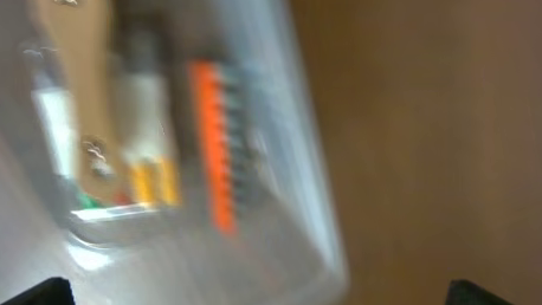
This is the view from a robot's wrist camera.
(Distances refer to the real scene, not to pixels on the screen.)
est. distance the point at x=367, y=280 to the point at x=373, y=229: 0.058 m
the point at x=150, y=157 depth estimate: 0.239 m
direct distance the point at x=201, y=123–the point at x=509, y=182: 0.305 m
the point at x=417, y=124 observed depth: 0.327 m
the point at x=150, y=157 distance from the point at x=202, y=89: 0.060 m
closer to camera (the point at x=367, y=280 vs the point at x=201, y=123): the point at x=201, y=123
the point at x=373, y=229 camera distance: 0.355 m
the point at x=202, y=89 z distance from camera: 0.263 m
